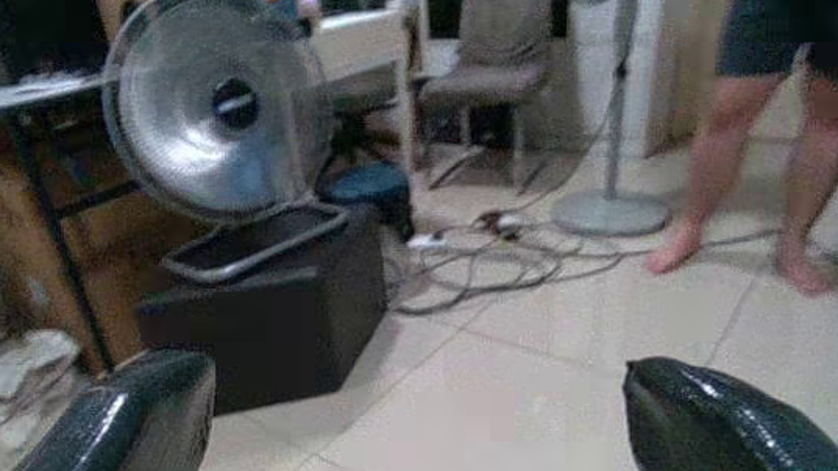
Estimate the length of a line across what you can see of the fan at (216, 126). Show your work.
Real size ~ 42.2 cm
Edges: (126, 164), (324, 82)
Apparent size = sqrt((324 - 126)**2 + (164 - 82)**2) = 214 px
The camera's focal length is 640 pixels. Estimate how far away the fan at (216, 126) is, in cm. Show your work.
Depth = focal length * real size / apparent size = 640 * 42.2 / 214 = 126.2 cm
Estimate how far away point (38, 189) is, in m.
1.162
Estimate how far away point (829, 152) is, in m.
1.364
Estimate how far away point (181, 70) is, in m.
1.144
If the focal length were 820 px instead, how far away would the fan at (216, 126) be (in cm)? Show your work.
Depth = focal length * real size / apparent size = 820 * 42.2 / 214 = 161.7 cm
